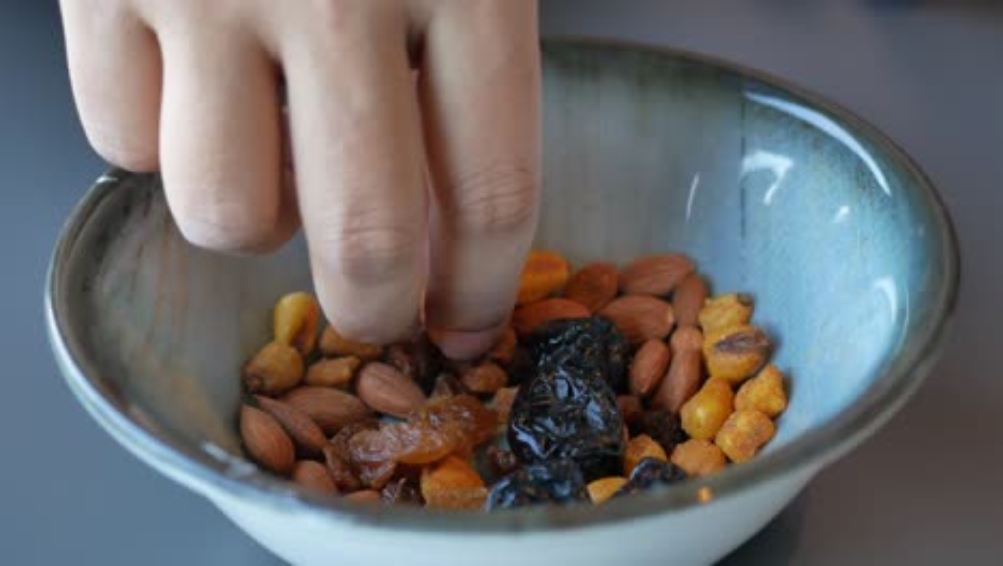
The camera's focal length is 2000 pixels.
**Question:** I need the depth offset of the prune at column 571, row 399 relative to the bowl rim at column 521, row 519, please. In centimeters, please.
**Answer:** 8.5 cm.

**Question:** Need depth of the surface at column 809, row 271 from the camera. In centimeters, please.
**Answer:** 42.3 cm.

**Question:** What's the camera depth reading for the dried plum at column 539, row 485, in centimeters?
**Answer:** 37.0 cm.

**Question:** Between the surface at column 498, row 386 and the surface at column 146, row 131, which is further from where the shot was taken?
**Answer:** The surface at column 498, row 386.

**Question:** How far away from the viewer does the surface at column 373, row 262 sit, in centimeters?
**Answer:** 35.6 cm.

